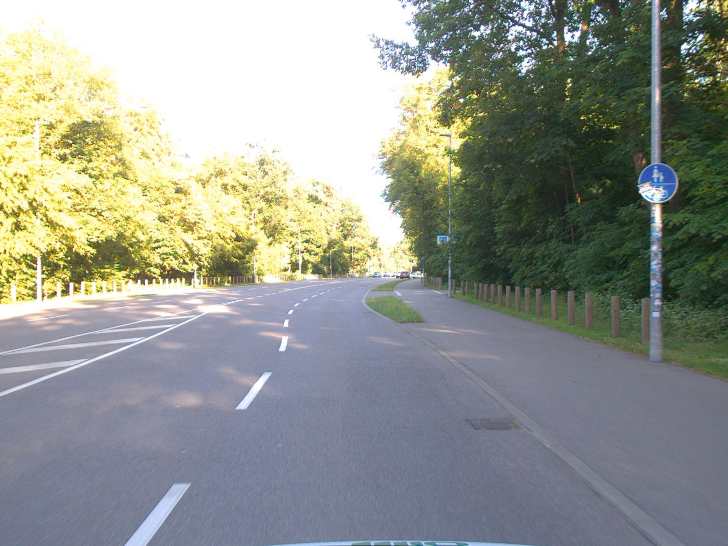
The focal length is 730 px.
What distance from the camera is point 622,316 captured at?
15.2m

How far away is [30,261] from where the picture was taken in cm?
3802

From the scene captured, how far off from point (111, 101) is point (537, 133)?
25490mm

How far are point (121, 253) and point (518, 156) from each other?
122ft

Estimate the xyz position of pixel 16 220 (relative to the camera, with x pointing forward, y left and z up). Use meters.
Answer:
(34.75, 16.38, 2.37)

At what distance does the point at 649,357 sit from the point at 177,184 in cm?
5463

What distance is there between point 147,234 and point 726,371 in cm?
4510

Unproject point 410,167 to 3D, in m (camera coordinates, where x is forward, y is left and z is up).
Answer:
(61.99, -3.92, 8.49)

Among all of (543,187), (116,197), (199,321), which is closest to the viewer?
(199,321)

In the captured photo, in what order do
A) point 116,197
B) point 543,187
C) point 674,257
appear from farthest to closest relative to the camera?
point 116,197 → point 543,187 → point 674,257

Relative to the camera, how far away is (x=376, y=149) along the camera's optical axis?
69.9 metres

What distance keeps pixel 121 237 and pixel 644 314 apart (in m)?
36.1

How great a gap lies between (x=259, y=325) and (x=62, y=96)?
990 inches

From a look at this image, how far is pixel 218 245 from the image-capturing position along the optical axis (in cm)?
6917

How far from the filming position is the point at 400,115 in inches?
2685

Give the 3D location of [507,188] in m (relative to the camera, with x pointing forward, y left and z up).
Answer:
(28.86, -5.67, 3.18)

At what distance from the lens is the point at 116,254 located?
50.9 metres

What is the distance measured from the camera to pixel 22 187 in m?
35.4

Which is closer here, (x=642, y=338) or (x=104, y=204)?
(x=642, y=338)

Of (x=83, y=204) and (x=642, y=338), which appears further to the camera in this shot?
(x=83, y=204)

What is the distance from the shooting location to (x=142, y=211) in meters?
47.9

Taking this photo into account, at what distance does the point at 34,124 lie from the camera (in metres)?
39.3

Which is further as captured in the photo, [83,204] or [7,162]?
[83,204]
